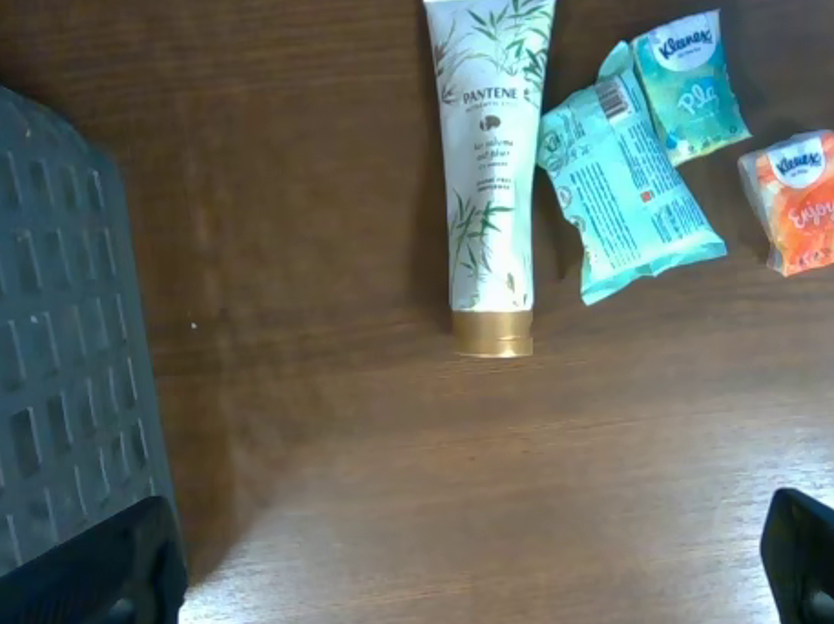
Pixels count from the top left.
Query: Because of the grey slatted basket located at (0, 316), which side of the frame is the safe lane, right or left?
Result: right
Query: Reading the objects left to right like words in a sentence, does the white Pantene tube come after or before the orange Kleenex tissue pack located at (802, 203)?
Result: before
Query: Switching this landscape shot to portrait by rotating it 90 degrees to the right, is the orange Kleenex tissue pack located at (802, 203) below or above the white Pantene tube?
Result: below
